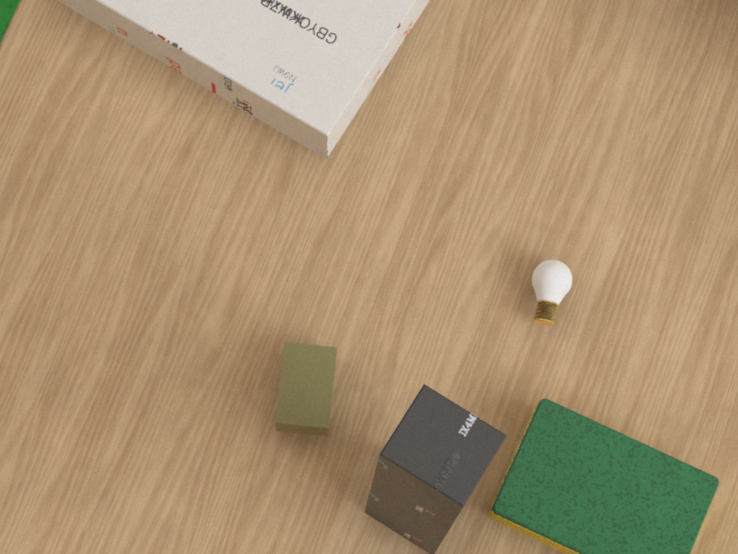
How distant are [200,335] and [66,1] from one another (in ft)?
0.71

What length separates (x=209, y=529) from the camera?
3.308ft

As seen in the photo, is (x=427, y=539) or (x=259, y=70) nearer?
(x=427, y=539)

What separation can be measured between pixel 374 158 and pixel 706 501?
273 millimetres

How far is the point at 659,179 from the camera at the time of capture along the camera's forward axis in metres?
1.07

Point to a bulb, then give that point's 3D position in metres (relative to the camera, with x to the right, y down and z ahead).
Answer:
(550, 289), at (0.102, 0.007, 1.032)

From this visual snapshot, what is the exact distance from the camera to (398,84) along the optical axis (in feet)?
3.55

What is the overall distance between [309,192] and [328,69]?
7.4 cm

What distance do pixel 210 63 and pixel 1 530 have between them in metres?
0.28

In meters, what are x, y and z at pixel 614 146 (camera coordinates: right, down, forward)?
(0.145, -0.077, 1.077)

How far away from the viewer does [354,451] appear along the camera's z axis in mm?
1023

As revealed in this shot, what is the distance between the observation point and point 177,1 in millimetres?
1047

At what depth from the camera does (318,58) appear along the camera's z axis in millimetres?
1041

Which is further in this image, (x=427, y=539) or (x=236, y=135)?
(x=236, y=135)

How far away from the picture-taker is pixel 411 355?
1039mm

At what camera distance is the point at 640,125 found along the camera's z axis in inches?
42.57

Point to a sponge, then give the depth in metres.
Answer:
[599, 490], 0.995 metres

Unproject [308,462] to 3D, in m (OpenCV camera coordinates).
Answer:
(-0.034, 0.103, 1.020)
